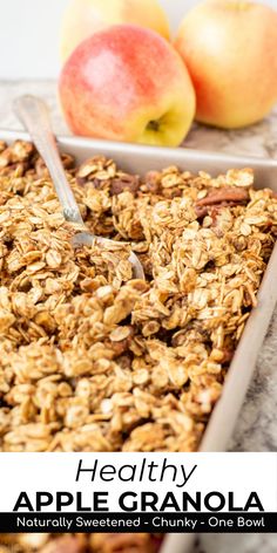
Depth-wise, the metal spoon @ (58, 175) exceeds the point at (55, 361) by 0.106 meters.
Measured from the camera, the farther of the point at (142, 450) and the red apple @ (127, 88) is the red apple @ (127, 88).
The scene depth at the point at (119, 278) is 0.555 meters.
The red apple @ (127, 88) lies at a distance from the metal spoon @ (58, 175) of about 0.073 meters.
Along the camera's viewing axis, the point at (177, 287) is 0.549 meters out.
The point at (119, 278) lies at a distance from the point at (177, 287) of about 0.029 meters.
The 3D distance between the point at (55, 361) and the point at (142, 450) comes to 0.057 meters.
